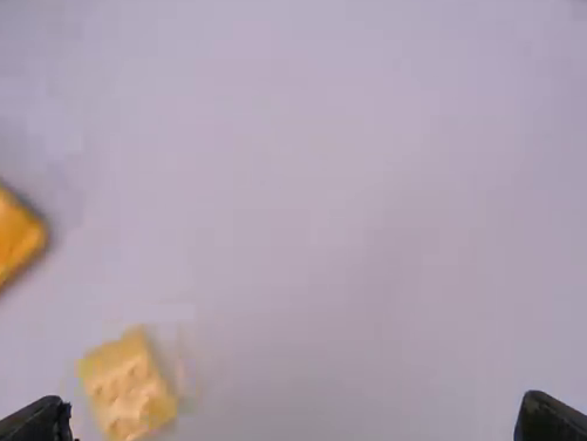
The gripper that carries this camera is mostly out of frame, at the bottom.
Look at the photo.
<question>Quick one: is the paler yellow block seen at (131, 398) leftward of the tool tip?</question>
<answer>Yes</answer>
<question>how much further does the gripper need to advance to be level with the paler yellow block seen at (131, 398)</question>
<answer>The along-axis distance from the fingertips to the paler yellow block seen at (131, 398) works out to 7.9 centimeters.</answer>
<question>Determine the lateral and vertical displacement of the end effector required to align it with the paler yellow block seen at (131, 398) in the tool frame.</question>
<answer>In the gripper frame, pointing the fingers straight at the paler yellow block seen at (131, 398) calls for a shift of 6.9 centimeters to the left and 7.0 centimeters down.</answer>
